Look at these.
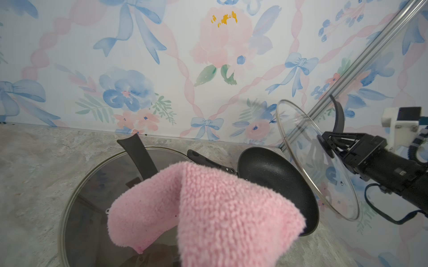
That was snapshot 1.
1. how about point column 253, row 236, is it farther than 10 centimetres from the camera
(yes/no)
No
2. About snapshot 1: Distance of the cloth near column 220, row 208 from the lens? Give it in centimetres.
It's 5.5 centimetres away.
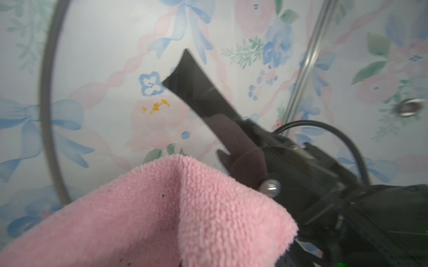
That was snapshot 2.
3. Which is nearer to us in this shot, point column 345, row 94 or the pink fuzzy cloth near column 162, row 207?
That would be the pink fuzzy cloth near column 162, row 207.
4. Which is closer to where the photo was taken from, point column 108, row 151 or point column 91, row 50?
I'd say point column 91, row 50.
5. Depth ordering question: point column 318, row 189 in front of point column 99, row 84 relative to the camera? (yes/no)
Yes
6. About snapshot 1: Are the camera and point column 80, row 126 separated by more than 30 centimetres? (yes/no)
Yes
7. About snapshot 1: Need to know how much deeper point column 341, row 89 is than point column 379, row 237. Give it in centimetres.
Point column 341, row 89 is 13.1 centimetres farther back.
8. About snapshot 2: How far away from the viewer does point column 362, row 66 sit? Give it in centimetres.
Depth: 50.7 centimetres.
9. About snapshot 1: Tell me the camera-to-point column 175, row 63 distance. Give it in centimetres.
Around 45.2 centimetres.
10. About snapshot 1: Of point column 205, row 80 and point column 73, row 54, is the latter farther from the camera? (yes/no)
No
